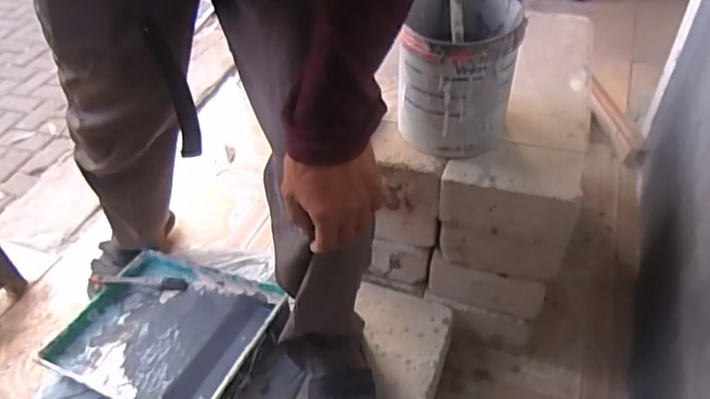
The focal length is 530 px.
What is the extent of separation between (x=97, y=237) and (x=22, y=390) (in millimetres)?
417

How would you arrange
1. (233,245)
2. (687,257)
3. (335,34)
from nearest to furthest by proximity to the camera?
1. (335,34)
2. (687,257)
3. (233,245)

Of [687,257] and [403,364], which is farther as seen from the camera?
[403,364]

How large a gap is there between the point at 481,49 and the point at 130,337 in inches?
29.93

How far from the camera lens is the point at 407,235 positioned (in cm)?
93.2

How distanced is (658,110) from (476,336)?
723 millimetres

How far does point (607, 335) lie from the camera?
3.419 feet

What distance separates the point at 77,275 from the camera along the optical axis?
4.059ft

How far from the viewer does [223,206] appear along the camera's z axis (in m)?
1.359

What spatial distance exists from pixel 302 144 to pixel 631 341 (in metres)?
0.856

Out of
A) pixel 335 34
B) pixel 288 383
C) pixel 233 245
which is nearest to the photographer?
pixel 335 34

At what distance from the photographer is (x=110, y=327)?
37.69 inches

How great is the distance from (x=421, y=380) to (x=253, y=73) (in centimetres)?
59.1

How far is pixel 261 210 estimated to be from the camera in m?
1.348

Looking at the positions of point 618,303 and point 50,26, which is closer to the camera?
point 50,26

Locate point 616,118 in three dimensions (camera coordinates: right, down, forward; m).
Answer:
(0.726, -0.224, 1.467)

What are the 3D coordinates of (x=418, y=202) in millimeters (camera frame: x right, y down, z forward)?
(103, 4, 852)

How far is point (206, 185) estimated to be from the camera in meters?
1.407

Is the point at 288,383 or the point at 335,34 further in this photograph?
the point at 288,383

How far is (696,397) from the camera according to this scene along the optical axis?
608 millimetres

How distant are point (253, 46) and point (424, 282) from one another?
632 millimetres

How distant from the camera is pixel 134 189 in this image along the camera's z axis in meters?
0.932

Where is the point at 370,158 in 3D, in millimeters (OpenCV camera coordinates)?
(14, -38, 492)
